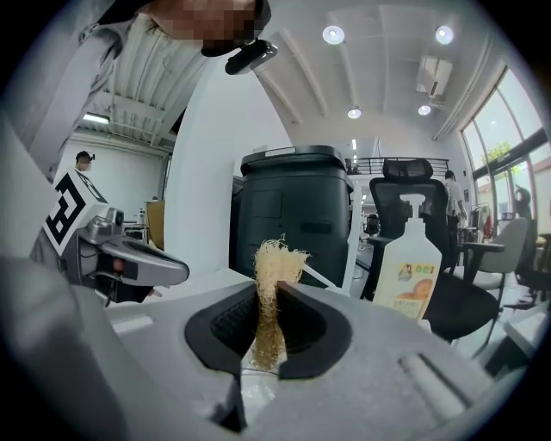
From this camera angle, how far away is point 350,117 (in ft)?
13.151

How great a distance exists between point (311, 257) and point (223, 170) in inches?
21.34

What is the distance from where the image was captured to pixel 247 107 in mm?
1880

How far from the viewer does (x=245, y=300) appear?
3.01 inches

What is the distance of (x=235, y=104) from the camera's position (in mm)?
562

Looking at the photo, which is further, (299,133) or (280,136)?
(299,133)

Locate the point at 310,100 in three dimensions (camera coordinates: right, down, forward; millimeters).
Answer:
(1512, -4797, 4138)

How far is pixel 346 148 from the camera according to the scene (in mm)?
5121

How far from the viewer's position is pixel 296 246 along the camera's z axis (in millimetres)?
522

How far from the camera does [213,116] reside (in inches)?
18.65

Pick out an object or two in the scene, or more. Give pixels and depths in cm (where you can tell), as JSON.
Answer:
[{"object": "tan loofah scrubber", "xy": [274, 276]}, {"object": "office chair", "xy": [435, 204]}, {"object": "soap pump bottle", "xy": [411, 271]}, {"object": "black bin", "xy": [297, 215], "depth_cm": 52.7}]

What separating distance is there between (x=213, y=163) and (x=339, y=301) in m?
0.607

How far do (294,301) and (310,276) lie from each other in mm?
471

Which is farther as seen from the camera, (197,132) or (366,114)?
(366,114)

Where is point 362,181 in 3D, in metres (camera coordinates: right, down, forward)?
(4.045, -1.647, 5.144)

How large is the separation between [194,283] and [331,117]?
689.0 cm

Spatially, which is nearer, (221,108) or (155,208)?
(221,108)

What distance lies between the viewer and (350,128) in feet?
14.506
